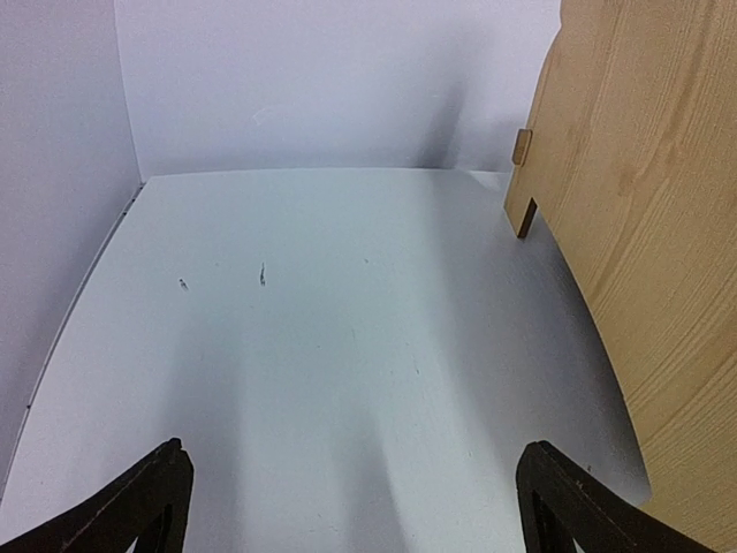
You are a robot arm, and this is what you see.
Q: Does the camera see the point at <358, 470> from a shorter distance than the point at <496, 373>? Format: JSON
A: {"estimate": true}
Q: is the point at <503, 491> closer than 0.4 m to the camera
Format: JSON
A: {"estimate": true}
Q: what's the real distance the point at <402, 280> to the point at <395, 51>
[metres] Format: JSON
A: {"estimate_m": 0.266}
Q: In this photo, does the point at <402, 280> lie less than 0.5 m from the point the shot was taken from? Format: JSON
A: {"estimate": true}
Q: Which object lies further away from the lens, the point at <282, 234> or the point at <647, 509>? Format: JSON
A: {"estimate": "point at <282, 234>"}
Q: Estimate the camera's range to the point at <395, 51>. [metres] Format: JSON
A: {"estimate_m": 0.389}
